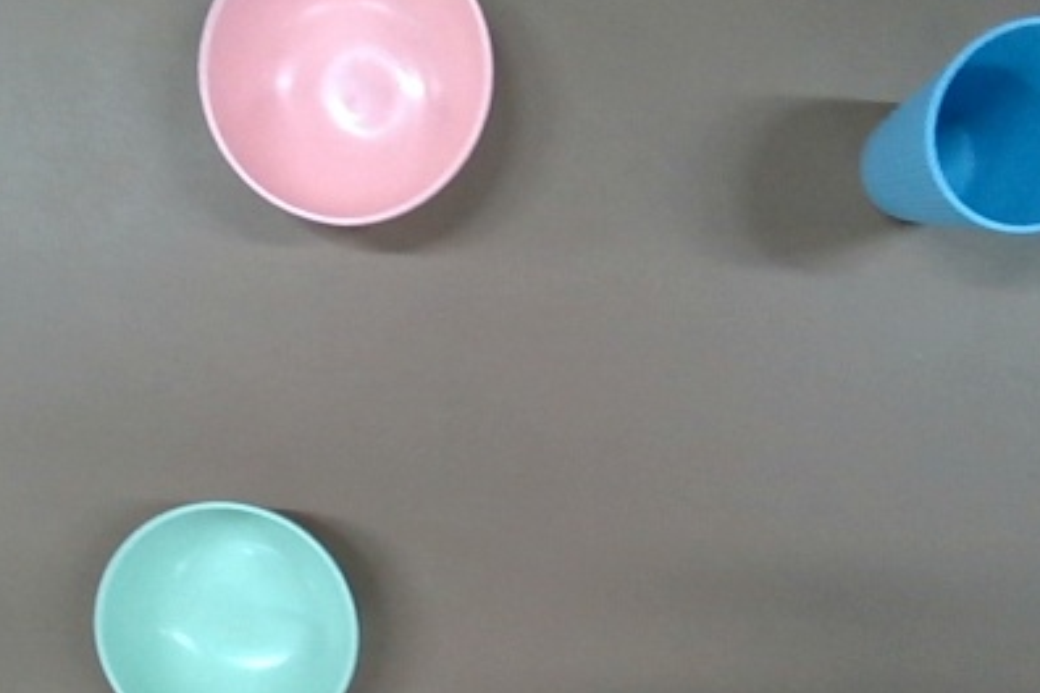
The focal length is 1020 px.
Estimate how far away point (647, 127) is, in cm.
51.1
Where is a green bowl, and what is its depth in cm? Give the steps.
Pixel: (224, 612)
Endpoints: (95, 628), (358, 628)
Size in pixels = 358 − 95 = 263 px
Physical size ≈ 13.8 cm
Depth = focal length × physical size / size in pixels = 1020 × 13.8 / 263 = 53.5 cm
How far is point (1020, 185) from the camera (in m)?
0.463
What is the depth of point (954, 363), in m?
0.522
